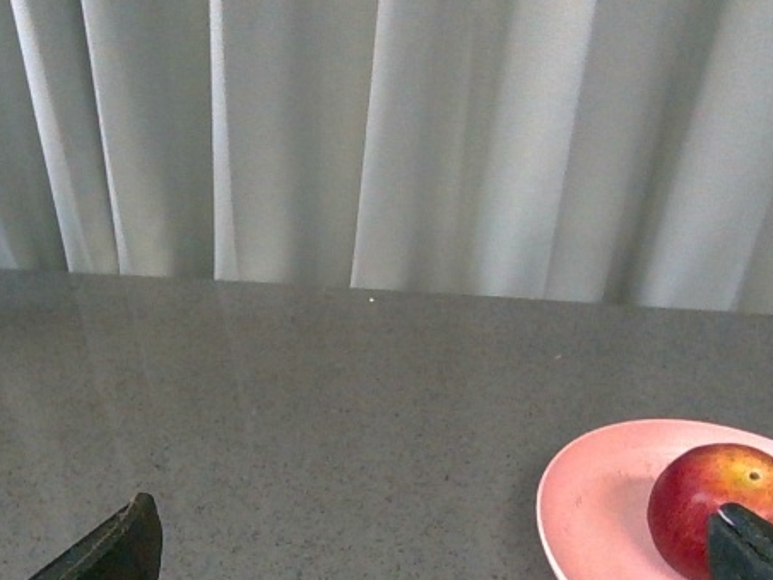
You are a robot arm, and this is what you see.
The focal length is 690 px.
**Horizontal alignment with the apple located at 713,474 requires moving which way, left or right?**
right

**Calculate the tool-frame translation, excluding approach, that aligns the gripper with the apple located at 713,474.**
17.9 cm right and 15.6 cm down

